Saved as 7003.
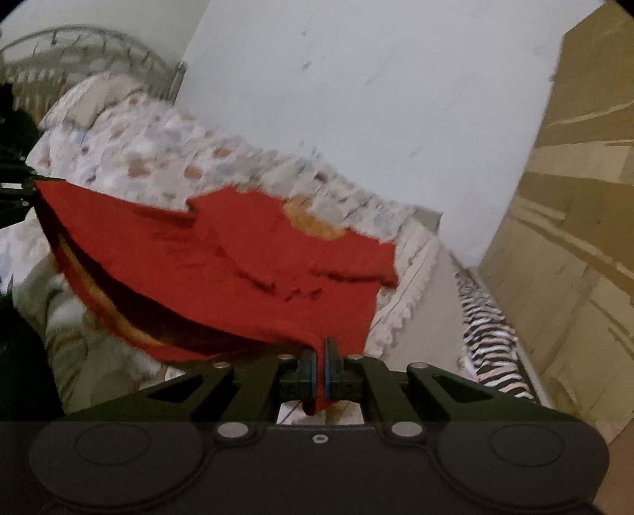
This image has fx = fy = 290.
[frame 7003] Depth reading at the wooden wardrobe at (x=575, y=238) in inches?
26.8 inches
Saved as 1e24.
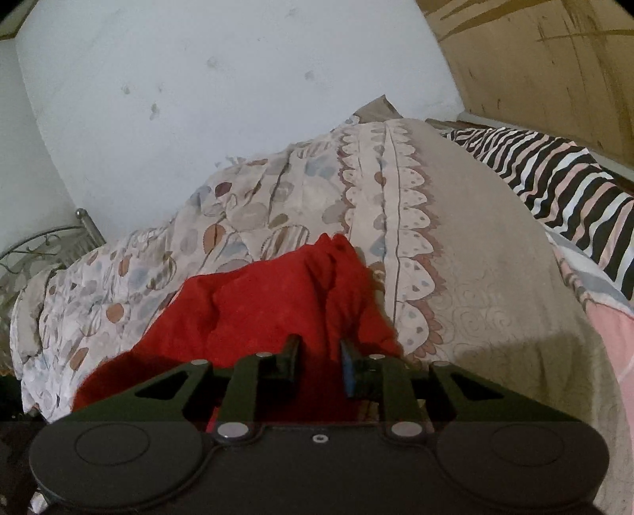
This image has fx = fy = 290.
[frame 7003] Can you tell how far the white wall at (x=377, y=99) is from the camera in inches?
54.1 inches
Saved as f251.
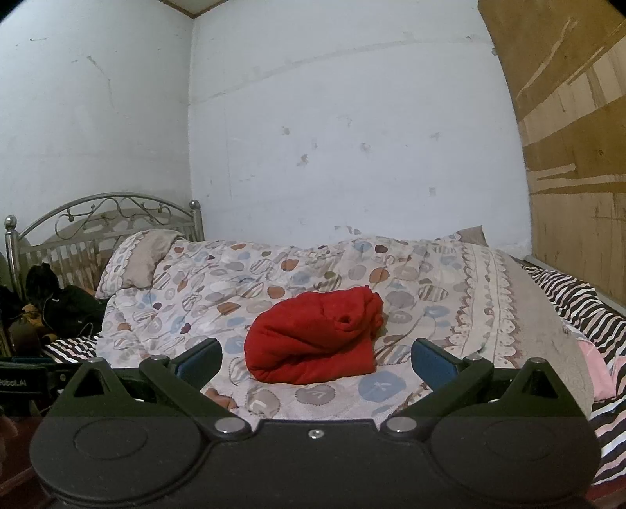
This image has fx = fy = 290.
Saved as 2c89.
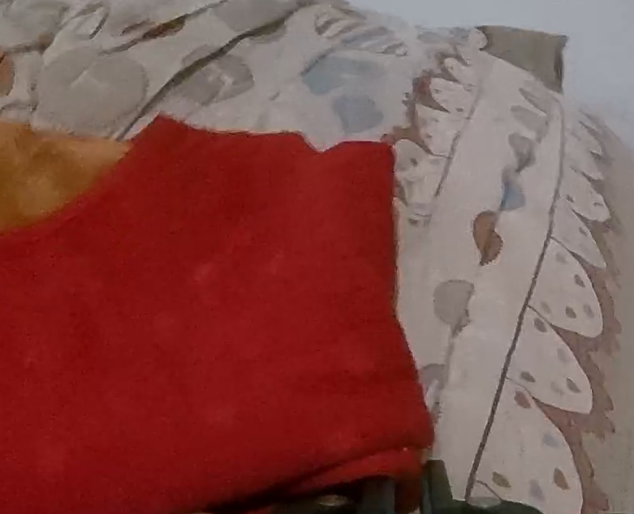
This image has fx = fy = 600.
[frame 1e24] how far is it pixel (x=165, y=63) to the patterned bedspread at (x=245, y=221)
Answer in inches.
49.9 inches
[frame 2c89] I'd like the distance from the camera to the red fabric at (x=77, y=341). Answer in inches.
6.5 inches
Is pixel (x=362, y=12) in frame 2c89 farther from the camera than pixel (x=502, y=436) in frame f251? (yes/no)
yes
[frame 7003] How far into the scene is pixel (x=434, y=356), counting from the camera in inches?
16.1 inches
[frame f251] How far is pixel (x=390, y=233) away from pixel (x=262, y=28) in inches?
72.4 inches
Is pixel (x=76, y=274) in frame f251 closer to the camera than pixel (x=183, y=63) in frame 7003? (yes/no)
yes
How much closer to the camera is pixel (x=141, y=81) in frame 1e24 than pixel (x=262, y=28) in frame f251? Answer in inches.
22.1 inches
